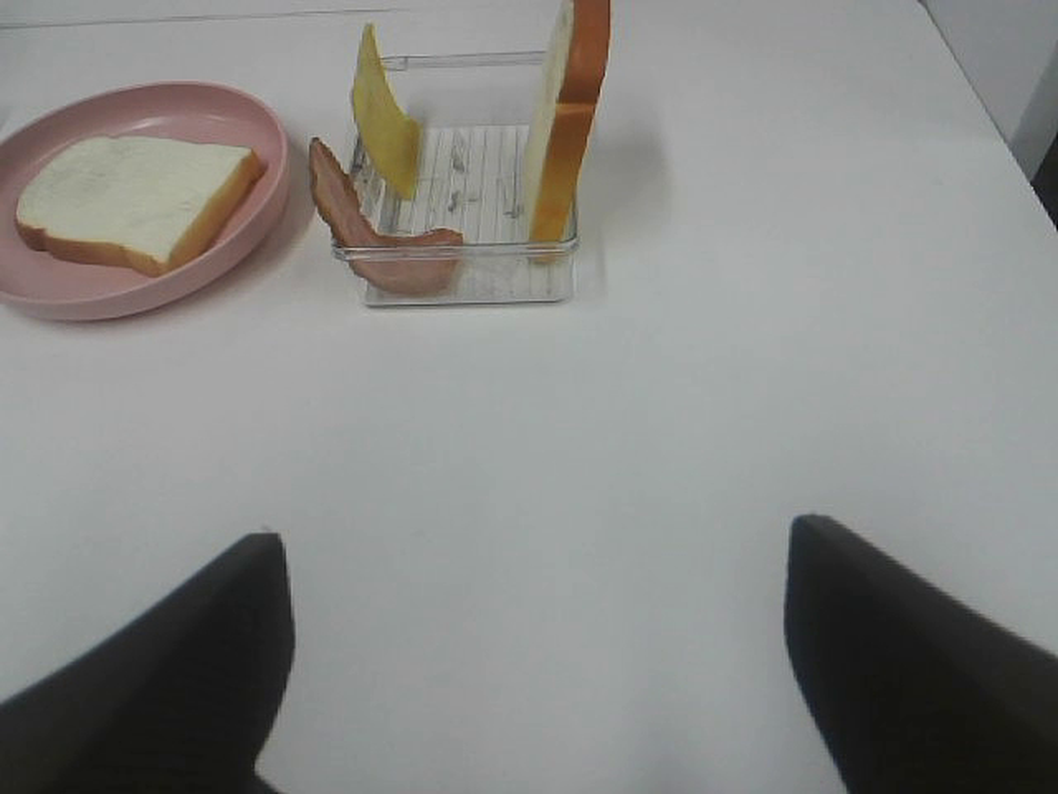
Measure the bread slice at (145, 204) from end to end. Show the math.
Physical size ≈ 13.1 cm
Edge pixels: (23, 191), (229, 214)
Size in the image = √((229 - 23)² + (214 - 191)²) = 207 px
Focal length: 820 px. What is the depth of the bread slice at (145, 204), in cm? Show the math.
Distance = focal length × physical size / size in the image = 820 × 13.1 / 207 = 51.9 cm
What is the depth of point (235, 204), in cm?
52.6
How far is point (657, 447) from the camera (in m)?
0.407
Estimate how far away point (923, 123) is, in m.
0.556
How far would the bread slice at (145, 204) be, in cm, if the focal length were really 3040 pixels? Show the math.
Distance = focal length × physical size / size in the image = 3040 × 13.1 / 207 = 192.4 cm
